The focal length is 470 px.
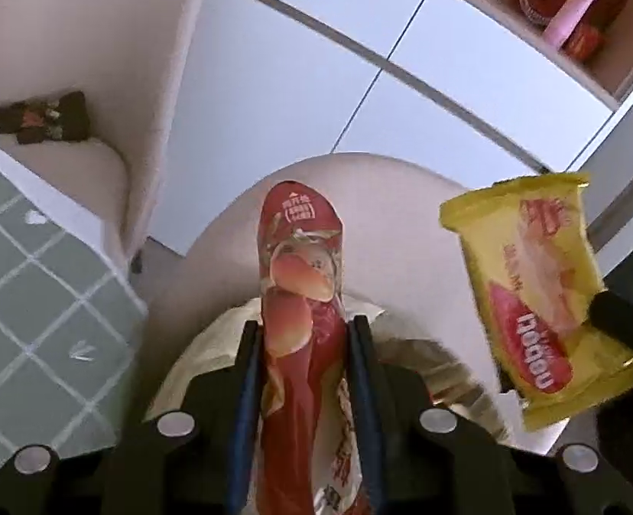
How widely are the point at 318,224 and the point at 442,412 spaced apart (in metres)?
0.059

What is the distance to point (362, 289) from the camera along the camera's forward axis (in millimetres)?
343

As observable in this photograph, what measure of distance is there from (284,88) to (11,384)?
0.811 metres

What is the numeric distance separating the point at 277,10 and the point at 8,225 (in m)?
0.713

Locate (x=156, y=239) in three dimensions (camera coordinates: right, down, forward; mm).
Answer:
(-446, -46, 1262)

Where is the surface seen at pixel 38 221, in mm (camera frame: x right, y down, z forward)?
(-193, -22, 286)

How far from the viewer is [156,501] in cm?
6.0

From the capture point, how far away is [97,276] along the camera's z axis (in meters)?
0.283

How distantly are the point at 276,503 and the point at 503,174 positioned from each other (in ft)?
2.971

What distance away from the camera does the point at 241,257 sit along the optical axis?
0.302 metres

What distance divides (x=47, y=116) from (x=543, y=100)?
37.16 inches

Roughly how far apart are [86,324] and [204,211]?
3.034ft

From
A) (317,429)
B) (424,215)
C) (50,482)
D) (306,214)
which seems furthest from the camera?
(424,215)

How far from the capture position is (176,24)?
0.693 metres

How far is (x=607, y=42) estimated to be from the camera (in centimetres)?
82.1

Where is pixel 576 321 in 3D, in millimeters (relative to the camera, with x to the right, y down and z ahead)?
(119, 31, 192)

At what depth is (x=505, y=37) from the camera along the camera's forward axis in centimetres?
72.5

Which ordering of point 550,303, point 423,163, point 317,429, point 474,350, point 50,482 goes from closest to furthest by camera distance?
point 50,482, point 317,429, point 550,303, point 474,350, point 423,163

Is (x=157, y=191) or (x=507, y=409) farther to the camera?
(x=157, y=191)

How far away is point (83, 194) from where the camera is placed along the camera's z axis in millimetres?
740

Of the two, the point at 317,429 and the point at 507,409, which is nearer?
the point at 317,429

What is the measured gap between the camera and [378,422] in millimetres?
83

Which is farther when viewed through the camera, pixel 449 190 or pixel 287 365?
pixel 449 190
